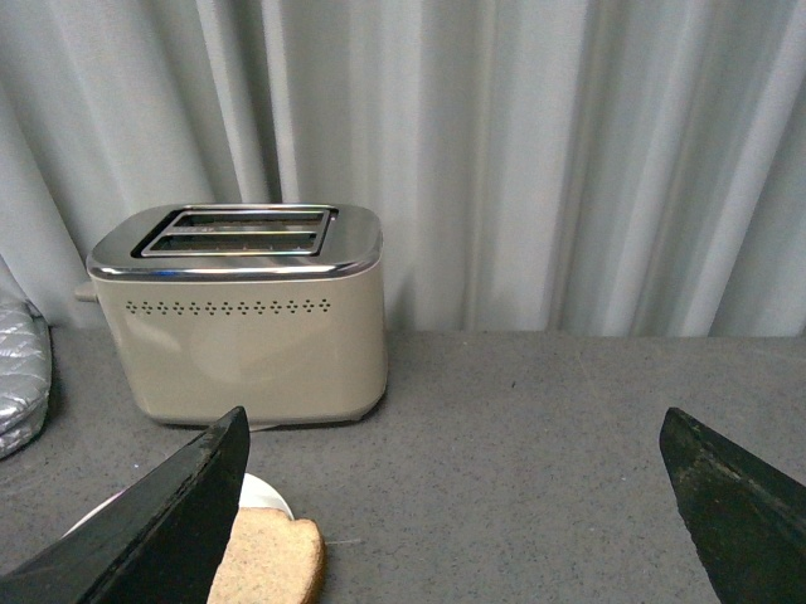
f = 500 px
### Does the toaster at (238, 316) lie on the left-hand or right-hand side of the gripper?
left

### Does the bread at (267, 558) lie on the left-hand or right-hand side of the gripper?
left

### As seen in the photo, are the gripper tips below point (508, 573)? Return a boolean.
false

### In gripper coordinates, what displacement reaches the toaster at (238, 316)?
5.7 in left, then 5.6 in down, then 10.9 in forward

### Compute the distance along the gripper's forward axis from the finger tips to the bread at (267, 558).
5.4 in

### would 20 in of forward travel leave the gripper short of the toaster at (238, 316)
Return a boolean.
false

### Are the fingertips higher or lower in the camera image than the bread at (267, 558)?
higher

